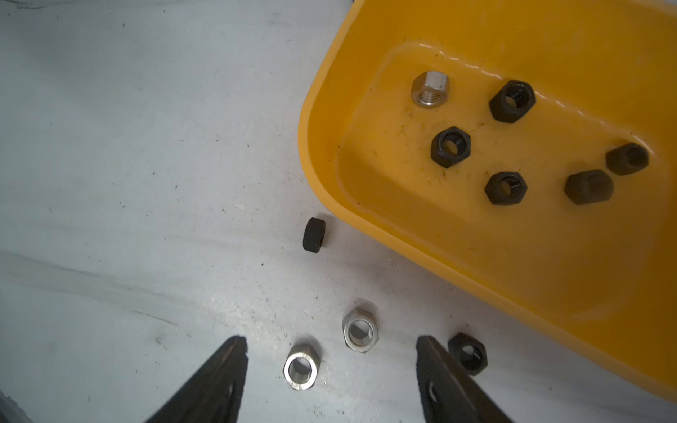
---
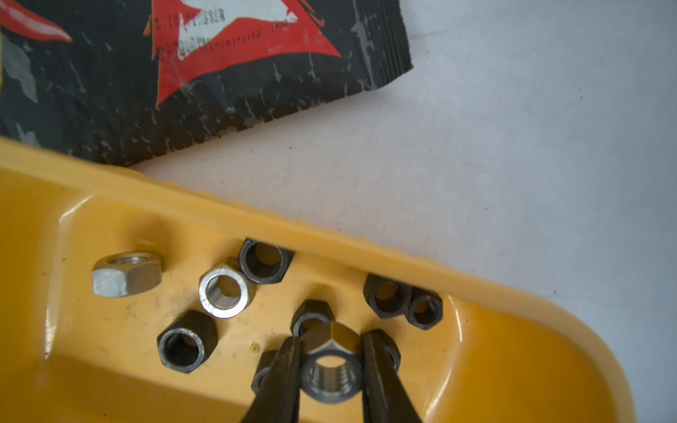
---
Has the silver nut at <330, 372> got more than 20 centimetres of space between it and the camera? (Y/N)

N

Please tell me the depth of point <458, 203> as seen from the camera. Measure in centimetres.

Approx. 12.6 centimetres

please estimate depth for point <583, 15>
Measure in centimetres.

Approx. 11.7 centimetres

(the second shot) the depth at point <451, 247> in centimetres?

Approx. 12.9 centimetres

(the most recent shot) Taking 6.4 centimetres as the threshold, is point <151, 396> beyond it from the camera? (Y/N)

Y

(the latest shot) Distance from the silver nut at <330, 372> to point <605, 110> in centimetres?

Approx. 17.3 centimetres

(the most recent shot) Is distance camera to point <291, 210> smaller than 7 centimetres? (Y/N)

N

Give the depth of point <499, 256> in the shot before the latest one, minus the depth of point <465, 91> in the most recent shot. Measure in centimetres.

5.9 centimetres

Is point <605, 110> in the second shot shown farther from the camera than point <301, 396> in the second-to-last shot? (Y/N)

N

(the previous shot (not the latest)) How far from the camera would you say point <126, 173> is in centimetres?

Approx. 20.5 centimetres

